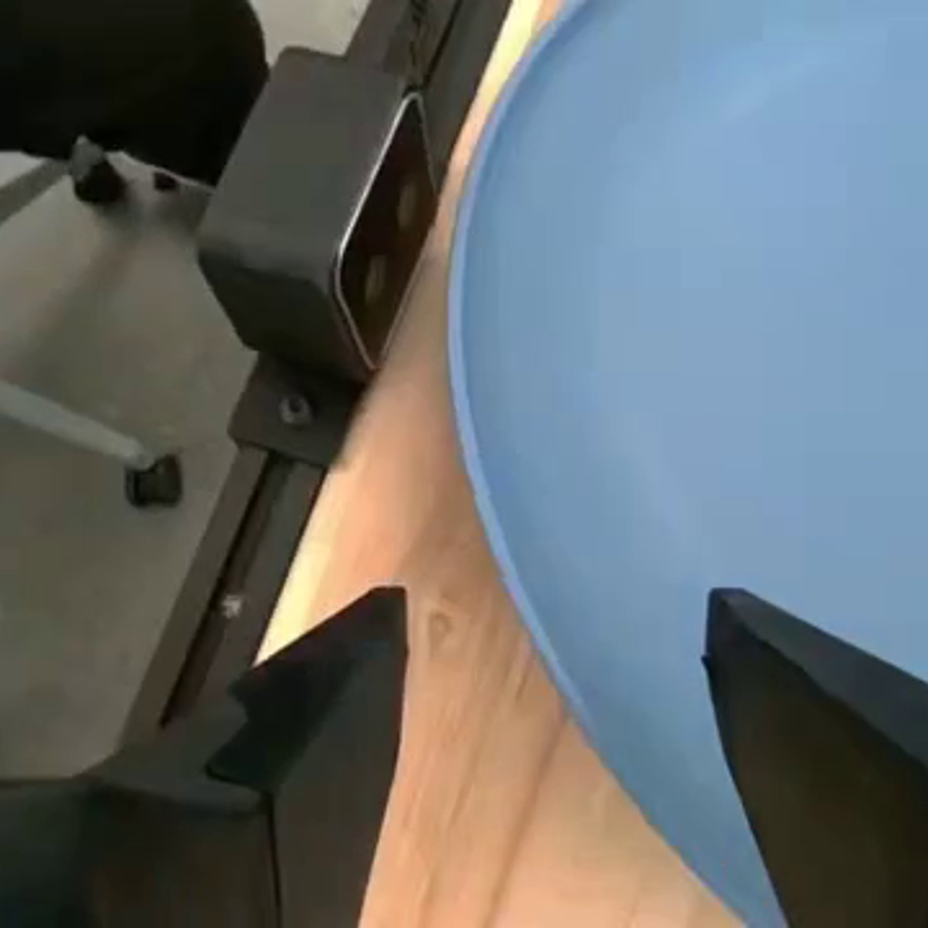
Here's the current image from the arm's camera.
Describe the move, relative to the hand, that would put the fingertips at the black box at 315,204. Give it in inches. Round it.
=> left 2 / up 2 / forward 2
